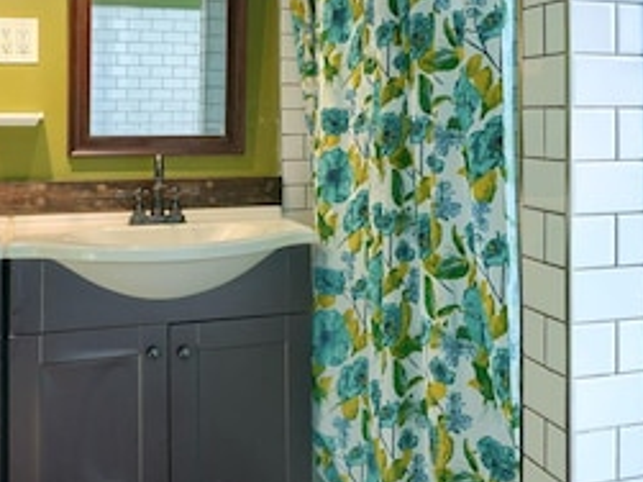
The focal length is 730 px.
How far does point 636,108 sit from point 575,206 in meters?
0.18

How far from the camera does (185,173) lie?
2.34 m

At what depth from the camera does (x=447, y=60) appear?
1487 mm

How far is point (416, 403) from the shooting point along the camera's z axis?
5.79 feet

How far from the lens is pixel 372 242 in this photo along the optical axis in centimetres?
187

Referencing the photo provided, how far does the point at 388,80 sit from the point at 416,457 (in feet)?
2.85

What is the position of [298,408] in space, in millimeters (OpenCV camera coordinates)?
(-75, 456, 2155)

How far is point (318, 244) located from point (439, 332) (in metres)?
0.61

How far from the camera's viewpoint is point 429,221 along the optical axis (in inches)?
63.5

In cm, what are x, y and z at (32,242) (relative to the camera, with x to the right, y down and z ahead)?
(-75, 0, 183)

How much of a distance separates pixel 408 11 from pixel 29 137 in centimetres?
123

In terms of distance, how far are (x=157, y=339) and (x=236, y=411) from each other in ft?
1.01

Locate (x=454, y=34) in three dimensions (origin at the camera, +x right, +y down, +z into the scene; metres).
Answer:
(0.27, -0.42, 1.45)

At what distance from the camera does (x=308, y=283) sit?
2.12 meters

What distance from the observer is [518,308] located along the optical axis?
1.39 m

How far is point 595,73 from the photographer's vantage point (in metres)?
1.07

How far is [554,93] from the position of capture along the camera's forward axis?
1089 millimetres

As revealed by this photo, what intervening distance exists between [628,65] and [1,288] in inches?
59.7
